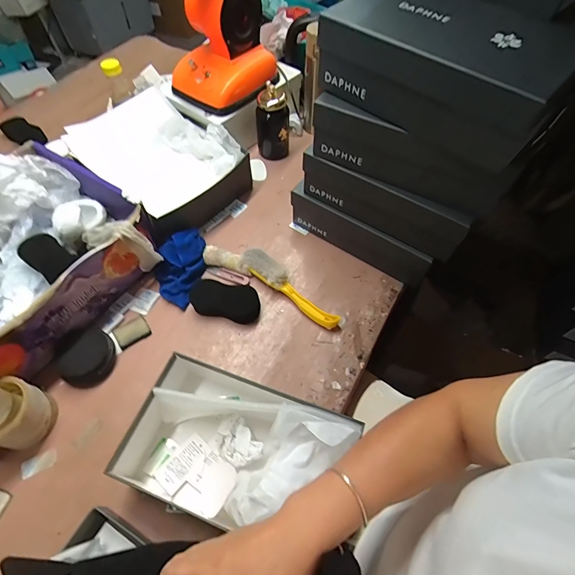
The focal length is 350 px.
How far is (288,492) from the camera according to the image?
0.402 metres

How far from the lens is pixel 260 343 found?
24.95 inches

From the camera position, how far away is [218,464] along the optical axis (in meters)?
0.528

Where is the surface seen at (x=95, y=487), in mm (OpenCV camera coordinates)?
(-280, 291, 518)

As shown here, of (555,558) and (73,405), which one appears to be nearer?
(555,558)

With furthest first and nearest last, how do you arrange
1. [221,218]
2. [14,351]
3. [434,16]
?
1. [221,218]
2. [14,351]
3. [434,16]

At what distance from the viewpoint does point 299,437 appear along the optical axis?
1.457ft

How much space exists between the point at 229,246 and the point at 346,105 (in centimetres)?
36.7

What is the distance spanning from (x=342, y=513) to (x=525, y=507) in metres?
0.142

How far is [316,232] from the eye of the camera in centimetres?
75.0

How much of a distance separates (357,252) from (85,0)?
241.4 centimetres

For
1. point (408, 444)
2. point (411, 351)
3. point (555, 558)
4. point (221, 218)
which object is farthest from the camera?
point (411, 351)

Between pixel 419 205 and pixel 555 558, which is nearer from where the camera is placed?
pixel 555 558

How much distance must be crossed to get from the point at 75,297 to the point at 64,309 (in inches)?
1.01

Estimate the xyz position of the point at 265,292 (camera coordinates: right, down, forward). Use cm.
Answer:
(-4.3, 0.9, 68.9)

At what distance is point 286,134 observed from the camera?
82.9 centimetres

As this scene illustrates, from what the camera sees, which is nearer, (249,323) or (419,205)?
(419,205)

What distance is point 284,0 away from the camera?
1.046m

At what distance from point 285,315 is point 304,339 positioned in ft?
0.200

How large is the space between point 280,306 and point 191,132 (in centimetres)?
45.1

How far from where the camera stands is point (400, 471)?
33.4 centimetres

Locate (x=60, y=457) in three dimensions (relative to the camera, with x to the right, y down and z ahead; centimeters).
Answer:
(-34.2, 25.7, 53.6)

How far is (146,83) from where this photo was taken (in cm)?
88.8
